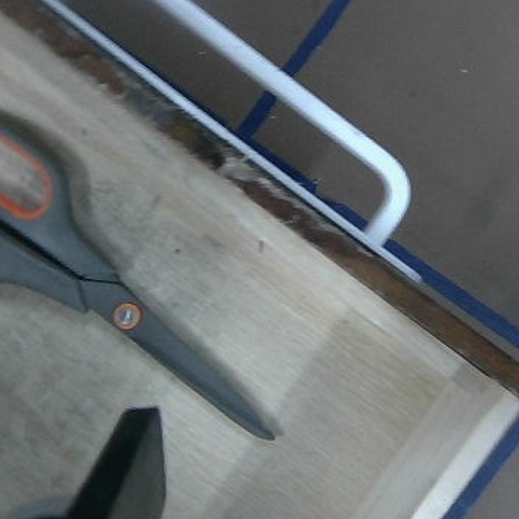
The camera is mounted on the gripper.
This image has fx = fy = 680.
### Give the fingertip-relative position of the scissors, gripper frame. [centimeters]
14.2 cm to the left, 2.2 cm up and 12.7 cm forward from the fingertips.

